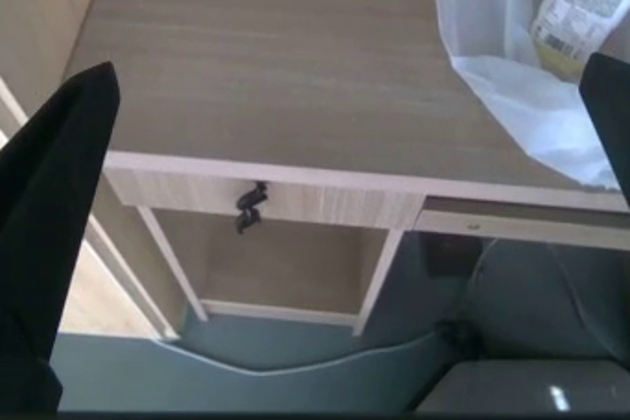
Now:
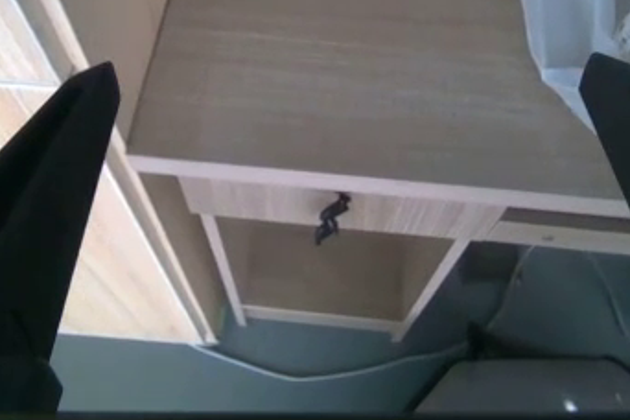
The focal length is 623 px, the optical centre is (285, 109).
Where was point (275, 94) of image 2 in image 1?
[193, 85]
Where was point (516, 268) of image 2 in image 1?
[479, 260]
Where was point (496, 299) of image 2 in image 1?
[458, 292]
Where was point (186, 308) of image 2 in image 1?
[137, 302]
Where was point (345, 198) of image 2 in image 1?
[261, 186]
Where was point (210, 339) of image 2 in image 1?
[170, 334]
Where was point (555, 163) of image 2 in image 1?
[465, 149]
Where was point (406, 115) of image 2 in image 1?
[321, 104]
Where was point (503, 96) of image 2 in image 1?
[420, 85]
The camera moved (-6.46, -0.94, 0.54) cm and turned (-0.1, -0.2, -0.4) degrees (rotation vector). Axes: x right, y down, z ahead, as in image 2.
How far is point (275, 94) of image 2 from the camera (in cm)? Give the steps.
In image 1: (193, 85)
Lens distortion: small
Without the rotation = (193, 85) rotated by (0.1, 0.2, 0.4) degrees = (195, 83)
Parallax in x = 195 - 275 = -80 px
Pixels from centre = 195 - 285 = -90 px
Depth = (focal length · move right - pixels from centre · move ahead) / parallax = (623 · (-6.46) - (-90) · 0.54) / (-80) = (-4024.58 - (-48.6)) / (-80) = -3975.98 / (-80) = 49.7 cm
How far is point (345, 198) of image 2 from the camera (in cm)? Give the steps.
In image 1: (261, 186)
Lens distortion: small
Without the rotation = (261, 186) rotated by (0.1, 0.2, 0.4) degrees = (263, 185)
Parallax in x = 263 - 345 = -82 px
Pixels from centre = 263 - 285 = -22 px
Depth = (focal length · move right - pixels from centre · move ahead) / parallax = (623 · (-6.46) - (-22) · 0.54) / (-82) = (-4024.58 - (-11.88)) / (-82) = -4012.7 / (-82) = 48.9 cm
